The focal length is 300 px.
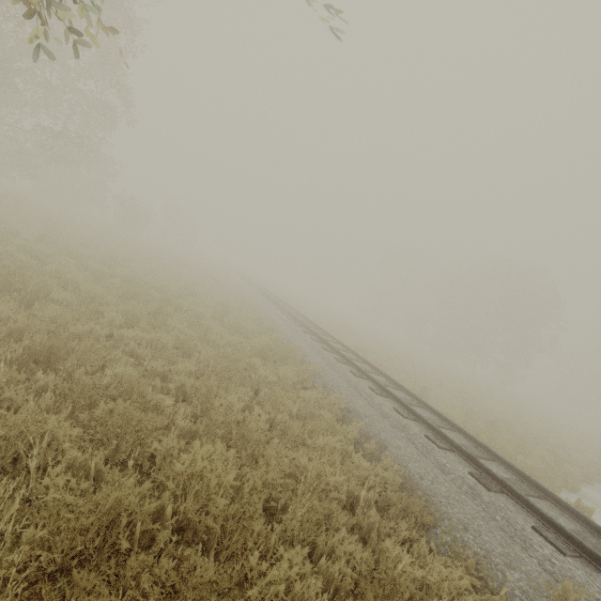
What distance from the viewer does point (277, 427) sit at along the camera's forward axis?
18.0 feet

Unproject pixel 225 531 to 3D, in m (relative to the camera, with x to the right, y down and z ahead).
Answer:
(-0.75, 2.33, 3.02)

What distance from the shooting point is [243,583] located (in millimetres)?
2895

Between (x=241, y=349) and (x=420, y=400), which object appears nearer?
(x=241, y=349)

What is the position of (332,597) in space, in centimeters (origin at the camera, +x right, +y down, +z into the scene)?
(33, 304, 308)

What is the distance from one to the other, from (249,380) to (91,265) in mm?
8246

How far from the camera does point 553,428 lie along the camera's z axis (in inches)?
811

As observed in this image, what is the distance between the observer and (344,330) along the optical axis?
25766 millimetres

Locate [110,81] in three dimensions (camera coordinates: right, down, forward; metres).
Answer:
(-10.01, -11.54, 15.82)

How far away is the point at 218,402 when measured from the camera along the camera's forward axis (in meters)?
4.56

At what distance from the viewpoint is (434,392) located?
15836 mm

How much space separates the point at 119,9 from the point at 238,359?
19.3 meters

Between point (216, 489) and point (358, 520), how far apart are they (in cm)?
229

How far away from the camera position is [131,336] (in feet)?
21.2

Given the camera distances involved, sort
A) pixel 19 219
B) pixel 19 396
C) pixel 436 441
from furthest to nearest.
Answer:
pixel 19 219, pixel 436 441, pixel 19 396

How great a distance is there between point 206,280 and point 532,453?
18.5 m

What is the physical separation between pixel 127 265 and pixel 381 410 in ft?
40.5

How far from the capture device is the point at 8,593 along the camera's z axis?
2152mm

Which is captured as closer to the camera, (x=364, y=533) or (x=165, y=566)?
(x=165, y=566)

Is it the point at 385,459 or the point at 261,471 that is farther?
the point at 385,459

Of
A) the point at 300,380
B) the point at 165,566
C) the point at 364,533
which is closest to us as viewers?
the point at 165,566
